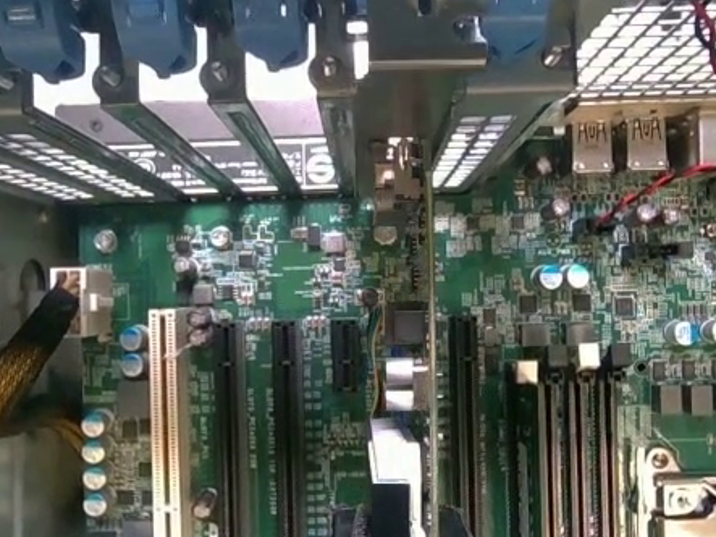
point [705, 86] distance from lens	0.183 meters.
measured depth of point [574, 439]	0.217 meters.
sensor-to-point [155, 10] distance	0.104 meters.
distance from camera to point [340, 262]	0.226 meters.
